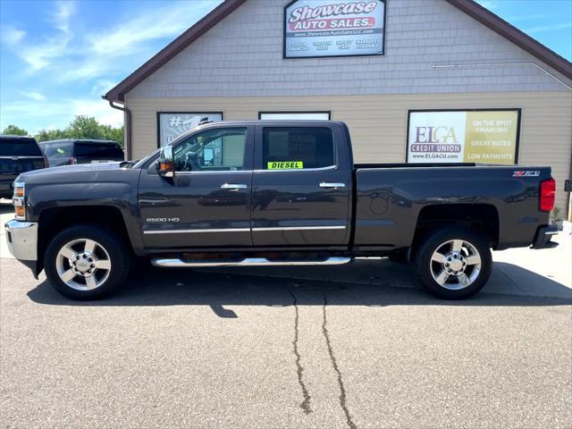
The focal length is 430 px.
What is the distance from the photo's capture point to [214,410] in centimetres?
270

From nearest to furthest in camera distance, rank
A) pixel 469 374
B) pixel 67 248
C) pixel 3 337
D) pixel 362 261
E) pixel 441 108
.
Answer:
1. pixel 469 374
2. pixel 3 337
3. pixel 67 248
4. pixel 362 261
5. pixel 441 108

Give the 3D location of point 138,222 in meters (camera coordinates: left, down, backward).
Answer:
(1.61, 0.08, -4.69)

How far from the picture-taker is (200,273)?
594 cm

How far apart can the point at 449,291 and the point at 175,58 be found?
982 cm

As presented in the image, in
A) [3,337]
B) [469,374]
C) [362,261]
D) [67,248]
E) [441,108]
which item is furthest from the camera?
[441,108]

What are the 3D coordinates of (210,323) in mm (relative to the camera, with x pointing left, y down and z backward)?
(724, 1049, -4109)

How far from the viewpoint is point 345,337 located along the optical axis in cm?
381

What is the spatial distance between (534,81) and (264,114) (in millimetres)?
6628

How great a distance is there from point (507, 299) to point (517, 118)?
717 centimetres

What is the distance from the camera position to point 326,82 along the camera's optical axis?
11086 mm

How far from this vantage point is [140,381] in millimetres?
3049

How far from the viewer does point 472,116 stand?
34.9 feet

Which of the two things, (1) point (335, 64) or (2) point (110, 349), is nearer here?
(2) point (110, 349)

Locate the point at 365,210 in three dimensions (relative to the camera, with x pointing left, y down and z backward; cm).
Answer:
(-88, -4, -477)

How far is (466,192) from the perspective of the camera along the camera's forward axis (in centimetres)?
469

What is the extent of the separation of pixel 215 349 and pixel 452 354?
1941mm

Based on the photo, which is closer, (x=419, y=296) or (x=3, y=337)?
(x=3, y=337)

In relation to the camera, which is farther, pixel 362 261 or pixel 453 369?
pixel 362 261

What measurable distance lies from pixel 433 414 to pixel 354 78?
9607 millimetres

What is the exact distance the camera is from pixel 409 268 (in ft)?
21.0

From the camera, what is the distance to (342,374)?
317cm

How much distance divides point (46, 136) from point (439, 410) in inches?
3237
